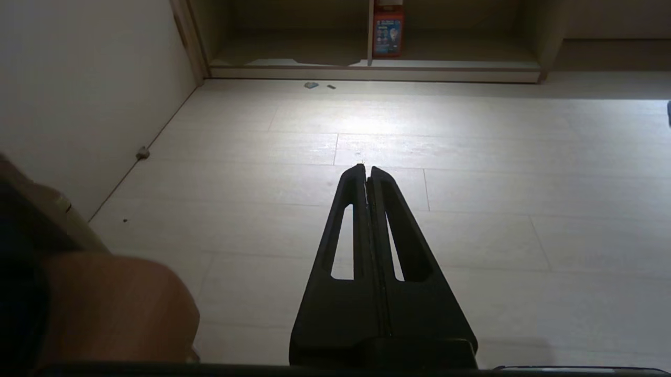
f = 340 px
Measure the surface at (640, 34) to the surface at (620, 189), straight line. Use centimetres. Format: JSON
Answer: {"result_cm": 140}
The surface at (193, 101) — depth (centimetres)? Format: JSON
Answer: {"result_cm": 154}
Kindly provide the distance between the surface at (193, 101) and the surface at (360, 84). Use centimetres. Format: JSON
Answer: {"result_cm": 78}
Work out whether the surface at (589, 44) or the surface at (620, 189) is the more distant one. Format: JSON
Answer: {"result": "surface at (589, 44)"}
camera to the surface at (360, 84) distance pls
Use centimetres. Format: JSON
Answer: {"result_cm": 161}
